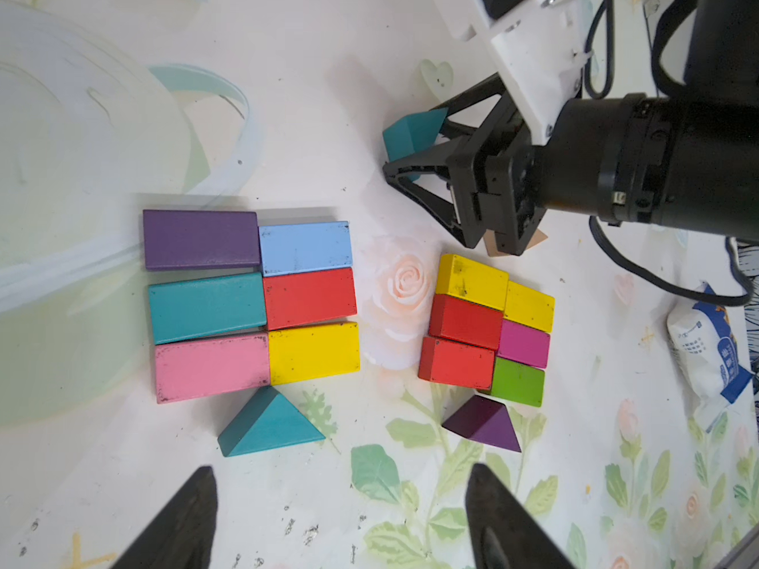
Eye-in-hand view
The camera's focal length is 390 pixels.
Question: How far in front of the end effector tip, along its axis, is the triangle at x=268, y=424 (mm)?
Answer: 90 mm

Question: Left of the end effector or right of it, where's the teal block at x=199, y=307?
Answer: Left

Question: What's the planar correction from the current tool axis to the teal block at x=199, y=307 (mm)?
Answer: 79 mm left, 22 mm down

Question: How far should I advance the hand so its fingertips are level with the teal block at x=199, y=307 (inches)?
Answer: 4.6 in

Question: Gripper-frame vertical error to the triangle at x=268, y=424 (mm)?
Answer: 76 mm down

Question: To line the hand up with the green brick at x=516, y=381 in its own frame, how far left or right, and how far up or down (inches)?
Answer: 5.5 in right, 5.1 in down

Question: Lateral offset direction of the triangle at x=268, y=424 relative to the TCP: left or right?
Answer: Left

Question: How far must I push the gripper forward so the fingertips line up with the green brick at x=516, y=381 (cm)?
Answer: 18.0 cm

